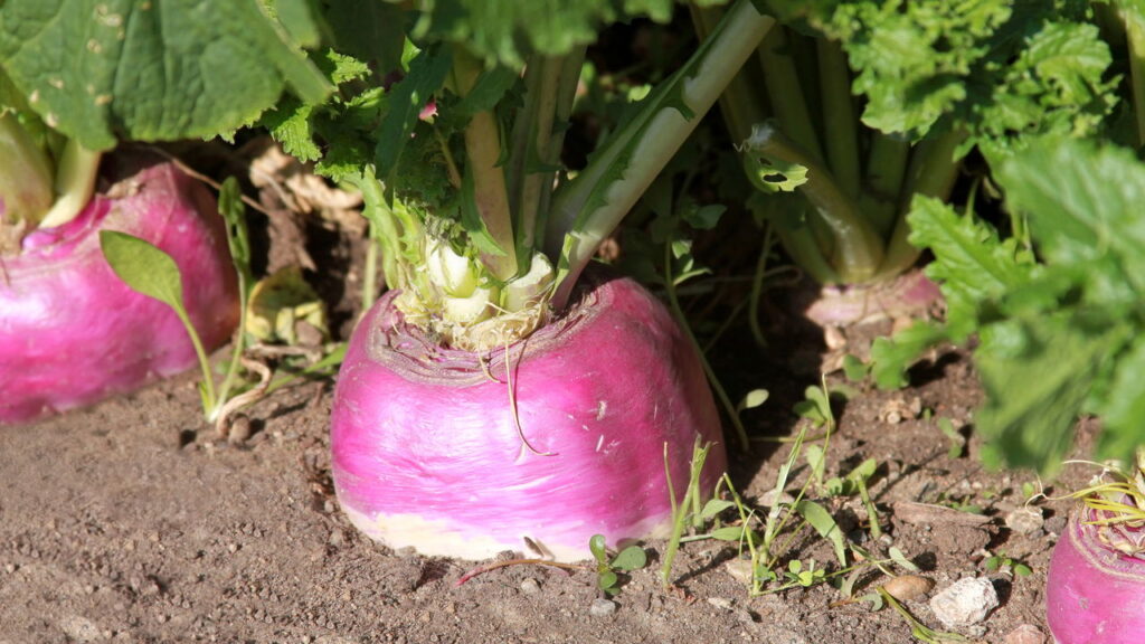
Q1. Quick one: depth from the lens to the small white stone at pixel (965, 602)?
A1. It's roughly 495 millimetres from the lens.

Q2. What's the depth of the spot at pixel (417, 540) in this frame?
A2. Estimated at 526 millimetres.

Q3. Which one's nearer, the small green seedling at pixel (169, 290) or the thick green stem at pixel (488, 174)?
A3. The thick green stem is nearer.

